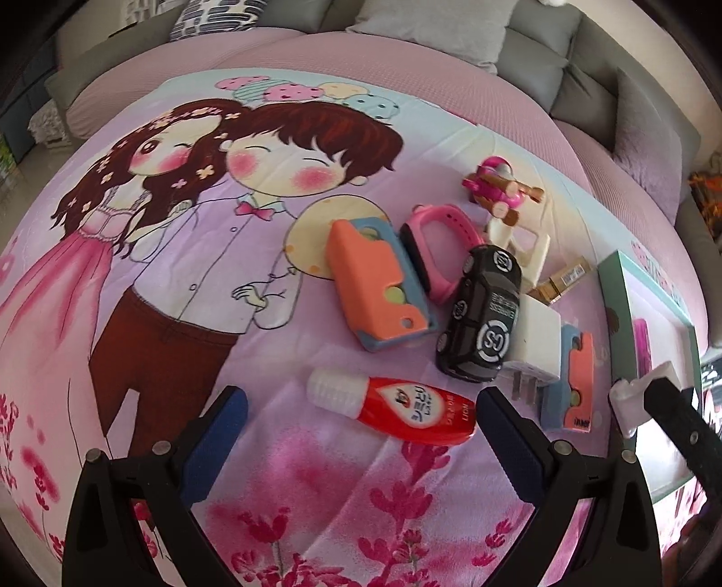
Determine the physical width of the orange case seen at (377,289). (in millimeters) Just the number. 42
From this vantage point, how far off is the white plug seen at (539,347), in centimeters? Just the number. 12.7
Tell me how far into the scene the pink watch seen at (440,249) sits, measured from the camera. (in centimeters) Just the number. 16.8
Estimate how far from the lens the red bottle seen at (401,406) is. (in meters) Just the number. 0.107
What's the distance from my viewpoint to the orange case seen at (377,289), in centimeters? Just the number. 12.9
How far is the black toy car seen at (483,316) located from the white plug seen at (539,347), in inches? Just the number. 1.8
